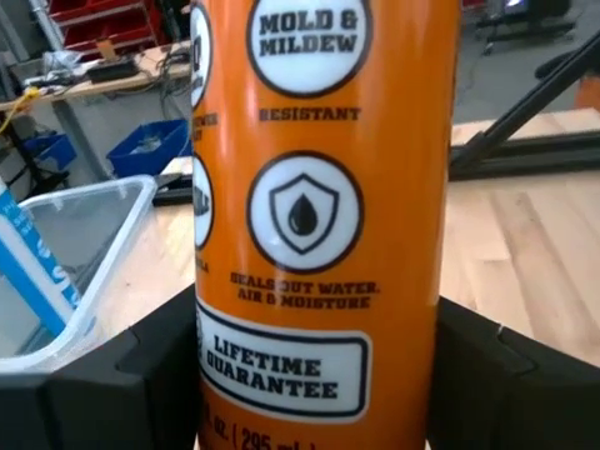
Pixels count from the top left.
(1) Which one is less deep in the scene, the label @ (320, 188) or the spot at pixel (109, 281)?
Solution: the label @ (320, 188)
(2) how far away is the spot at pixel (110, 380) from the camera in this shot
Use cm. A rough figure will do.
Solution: 5 cm
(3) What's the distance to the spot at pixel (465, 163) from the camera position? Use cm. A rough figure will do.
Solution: 58 cm
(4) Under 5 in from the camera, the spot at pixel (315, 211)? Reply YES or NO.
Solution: YES
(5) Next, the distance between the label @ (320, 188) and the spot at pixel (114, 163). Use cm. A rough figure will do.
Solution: 286 cm
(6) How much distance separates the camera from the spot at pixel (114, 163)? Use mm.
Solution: 2603 mm
